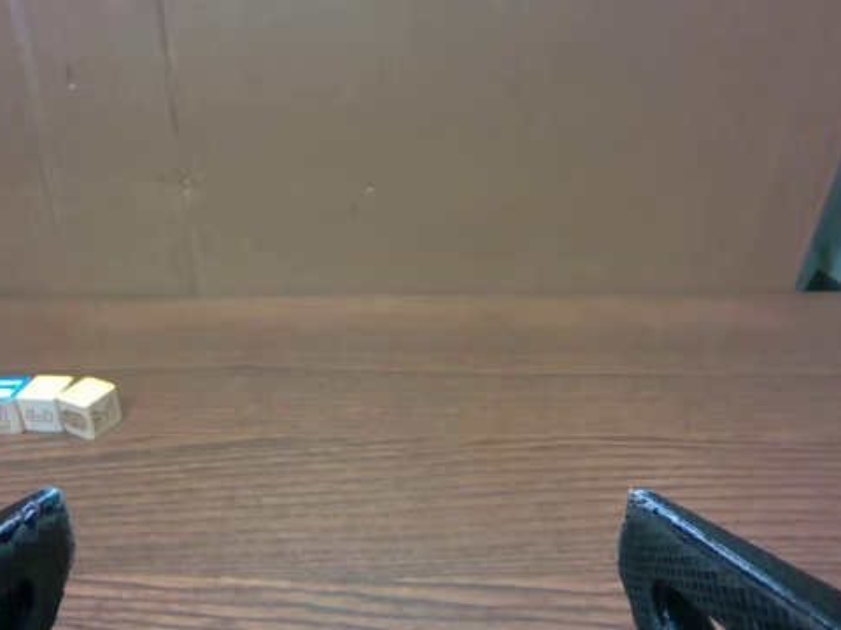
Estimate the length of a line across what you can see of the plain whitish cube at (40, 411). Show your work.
True size ≈ 4.2 cm
Endpoints: (36, 432), (47, 375)
Apparent size = √((47 − 36)² + (432 − 375)²) = 58 px
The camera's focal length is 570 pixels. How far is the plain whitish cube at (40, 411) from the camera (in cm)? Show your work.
Distance = focal length × true size ÷ apparent size = 570 × 4.2 ÷ 58 = 41.3 cm
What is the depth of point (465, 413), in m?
0.432
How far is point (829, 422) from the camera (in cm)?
41.0
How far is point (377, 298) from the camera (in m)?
0.624
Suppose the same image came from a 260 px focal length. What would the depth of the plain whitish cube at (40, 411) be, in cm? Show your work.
Distance = focal length × true size ÷ apparent size = 260 × 4.2 ÷ 58 = 18.8 cm
